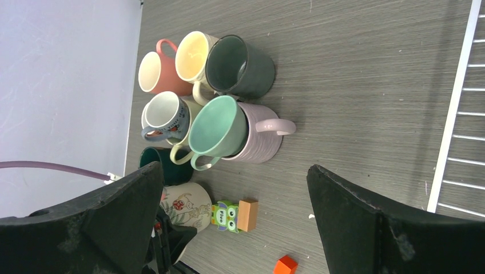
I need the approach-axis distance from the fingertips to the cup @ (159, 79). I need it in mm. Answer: approx. 313 millimeters
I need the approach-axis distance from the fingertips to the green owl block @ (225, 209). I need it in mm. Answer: approx. 115 millimeters
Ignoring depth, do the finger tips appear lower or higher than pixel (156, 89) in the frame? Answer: lower
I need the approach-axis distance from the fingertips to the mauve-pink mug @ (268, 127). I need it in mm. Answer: approx. 153 millimeters
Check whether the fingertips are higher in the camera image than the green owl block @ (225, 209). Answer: yes
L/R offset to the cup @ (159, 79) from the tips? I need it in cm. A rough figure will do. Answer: left: 15 centimeters
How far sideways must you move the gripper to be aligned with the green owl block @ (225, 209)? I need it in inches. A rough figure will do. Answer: left: 1 inch
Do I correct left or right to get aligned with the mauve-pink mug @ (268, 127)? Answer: right
